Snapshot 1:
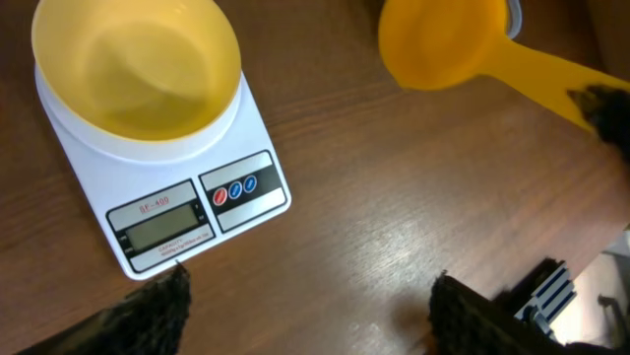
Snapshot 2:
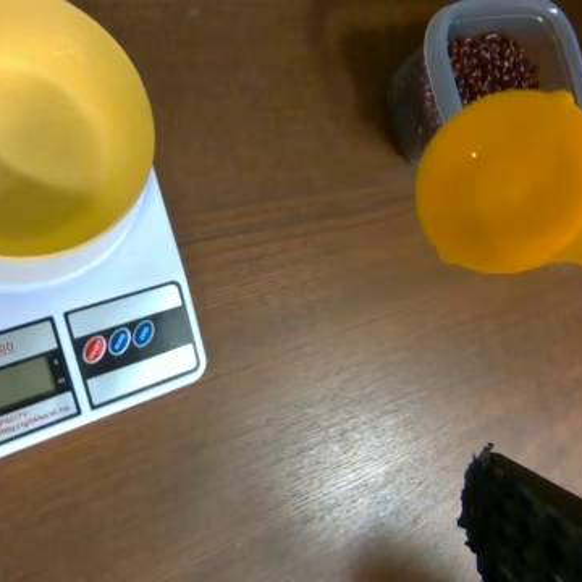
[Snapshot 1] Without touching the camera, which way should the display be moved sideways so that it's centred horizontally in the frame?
right
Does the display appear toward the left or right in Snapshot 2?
left
